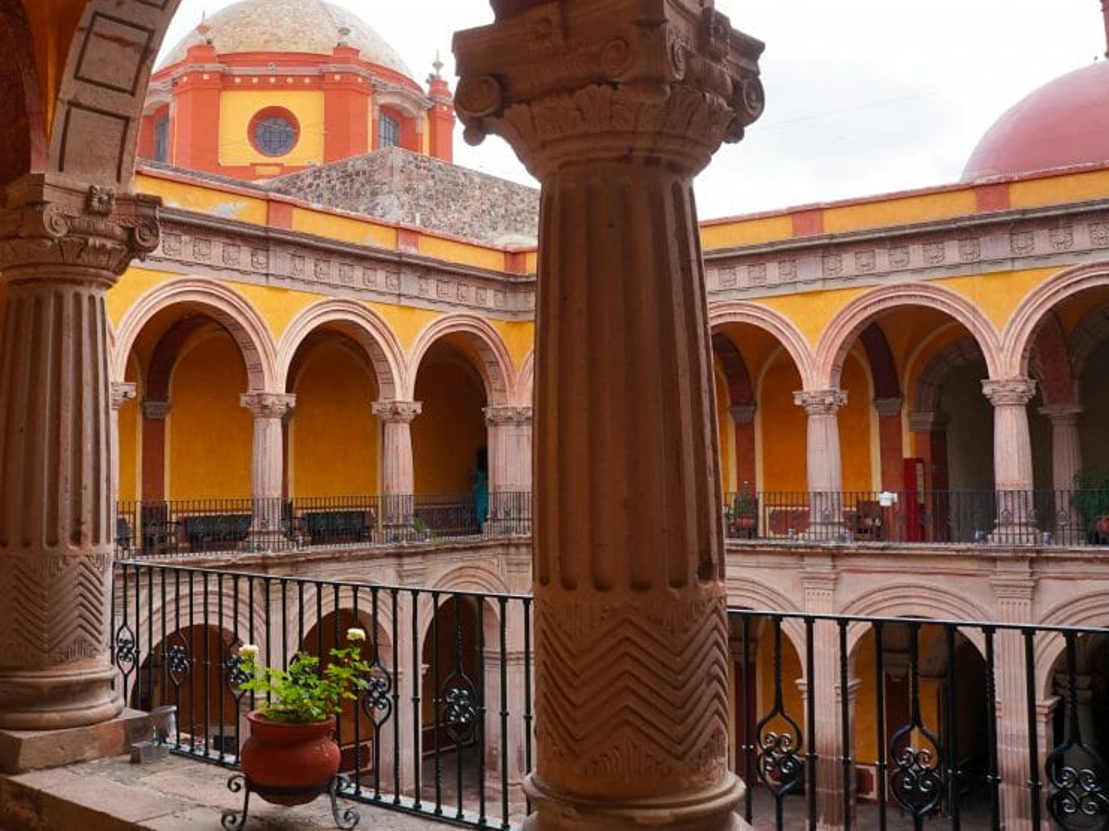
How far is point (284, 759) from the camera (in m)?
3.867
